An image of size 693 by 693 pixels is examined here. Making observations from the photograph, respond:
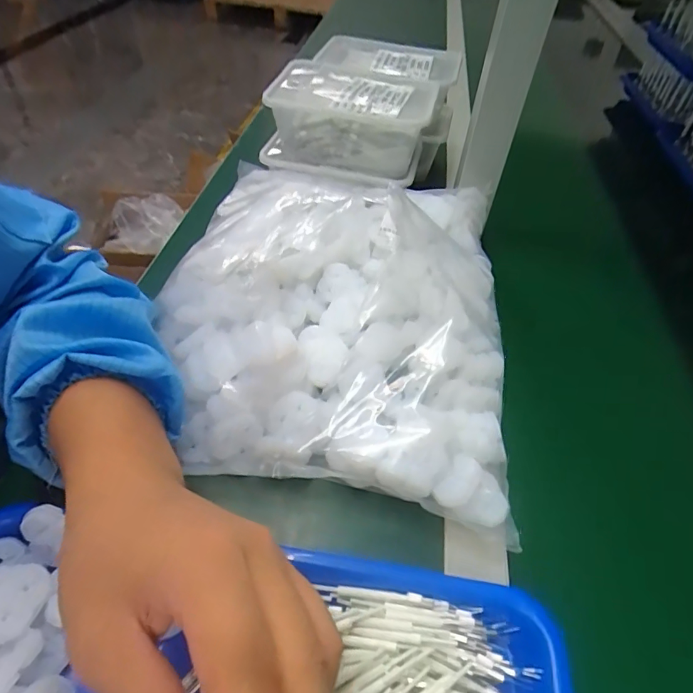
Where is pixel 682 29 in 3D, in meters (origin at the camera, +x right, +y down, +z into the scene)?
(0.556, -0.526, 0.751)

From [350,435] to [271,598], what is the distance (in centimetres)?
14.3

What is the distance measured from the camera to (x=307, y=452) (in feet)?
0.972

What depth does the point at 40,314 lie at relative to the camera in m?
0.262

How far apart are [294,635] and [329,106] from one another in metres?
0.442

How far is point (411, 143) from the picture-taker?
44.5 centimetres

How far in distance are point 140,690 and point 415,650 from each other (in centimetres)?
13.6

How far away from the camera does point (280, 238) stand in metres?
0.397

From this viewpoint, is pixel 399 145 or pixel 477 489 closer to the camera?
pixel 477 489

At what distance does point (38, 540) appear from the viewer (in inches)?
9.95

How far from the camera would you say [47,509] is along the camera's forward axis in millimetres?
253

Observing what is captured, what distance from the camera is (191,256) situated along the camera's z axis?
0.377 m

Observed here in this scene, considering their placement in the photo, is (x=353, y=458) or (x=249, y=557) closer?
(x=249, y=557)

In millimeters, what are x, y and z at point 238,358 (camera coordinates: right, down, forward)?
(-75, 8, 314)

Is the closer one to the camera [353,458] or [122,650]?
[122,650]

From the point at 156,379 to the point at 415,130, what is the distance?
33.2cm

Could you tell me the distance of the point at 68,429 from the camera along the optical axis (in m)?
0.241

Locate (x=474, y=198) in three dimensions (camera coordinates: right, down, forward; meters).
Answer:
(0.128, -0.149, 0.455)

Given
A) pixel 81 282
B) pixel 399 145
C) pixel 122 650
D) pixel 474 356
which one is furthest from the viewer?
pixel 399 145

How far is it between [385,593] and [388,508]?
0.062m

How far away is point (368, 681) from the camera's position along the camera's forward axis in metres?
0.223

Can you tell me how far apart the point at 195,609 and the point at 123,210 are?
2.610ft

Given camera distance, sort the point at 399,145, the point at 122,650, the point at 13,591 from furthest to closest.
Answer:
1. the point at 399,145
2. the point at 13,591
3. the point at 122,650
